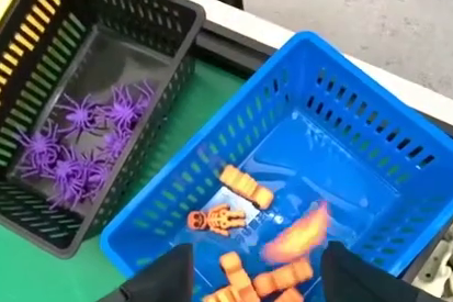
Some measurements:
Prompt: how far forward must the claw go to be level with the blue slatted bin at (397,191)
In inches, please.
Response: Looks like 4.2 in.

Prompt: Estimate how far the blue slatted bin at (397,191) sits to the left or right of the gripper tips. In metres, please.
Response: About 0.094 m right.

